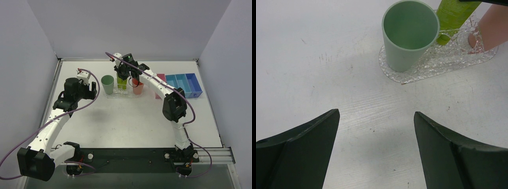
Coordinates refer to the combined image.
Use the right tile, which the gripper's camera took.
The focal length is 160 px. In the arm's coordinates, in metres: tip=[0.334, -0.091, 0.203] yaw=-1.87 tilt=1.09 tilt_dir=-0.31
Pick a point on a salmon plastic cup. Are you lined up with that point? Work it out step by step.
Salmon plastic cup: at (492, 27)
Spot straight below the gripper: (377, 122)
Offset right in the image ~ 0.212 m
Offset up in the image ~ 0.173 m
Image right, in the arm's axes = (cos(yaw), sin(yaw)) = (cos(-1.87), sin(-1.87)) = (-0.295, -0.956)
Image up, in the arm's axes = (-sin(yaw), cos(yaw)) = (0.956, -0.295)
Move = offset right * image right + offset up * image up = 0.212 * (-0.295, -0.956) + 0.173 * (0.956, -0.295) = (0.103, -0.254) m
New position = tip + move = (0.334, -0.091) + (0.103, -0.254) = (0.437, -0.345) m
Distance to move = sqrt(0.103**2 + (-0.254)**2) = 0.274 m
Lined up (within 0.02 m)? 0.274 >= 0.02, so no
